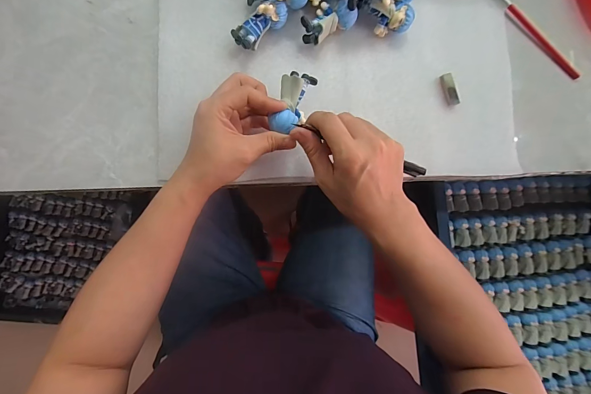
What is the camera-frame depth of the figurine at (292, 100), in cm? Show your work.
Edge pixels: (303, 73), (283, 134)
Physical size parallel to the image plane ≈ 6.1 cm
Size in pixels = √((303 - 283)² + (134 - 73)²) = 64 px
Focal length ≈ 300 px
Depth = focal length · physical size / size in pixels = 300 · 6.1 / 64 = 28.6 cm
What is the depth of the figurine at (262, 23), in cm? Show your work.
Edge pixels: (238, 45), (284, 2)
Physical size parallel to the image plane ≈ 6.5 cm
Size in pixels = √((284 - 238)² + (45 - 2)²) = 63 px
Depth = focal length · physical size / size in pixels = 300 · 6.5 / 63 = 31.0 cm
